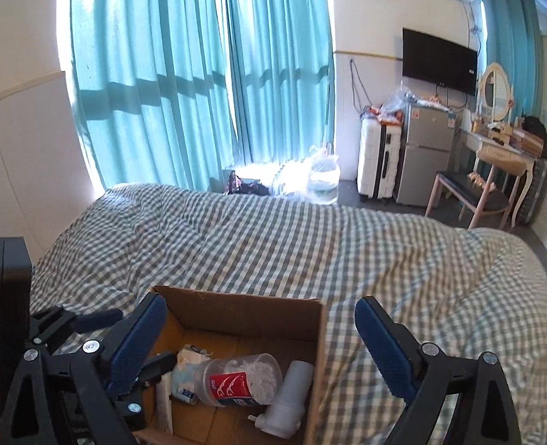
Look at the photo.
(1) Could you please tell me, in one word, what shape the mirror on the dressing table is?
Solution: Oval
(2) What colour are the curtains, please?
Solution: Teal blue
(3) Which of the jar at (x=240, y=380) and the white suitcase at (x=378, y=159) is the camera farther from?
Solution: white suitcase
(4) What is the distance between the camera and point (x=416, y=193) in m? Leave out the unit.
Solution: 1.70
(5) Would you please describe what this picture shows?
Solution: A robot's gripper is over a bed with a checked cover and an open cardboard box holding a few containers, with curtains, a suitcase, a small fridge, a wall-mounted TV and a dressing table in the background.
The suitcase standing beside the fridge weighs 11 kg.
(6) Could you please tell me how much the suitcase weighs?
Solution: The suitcase weighs 11 kg.
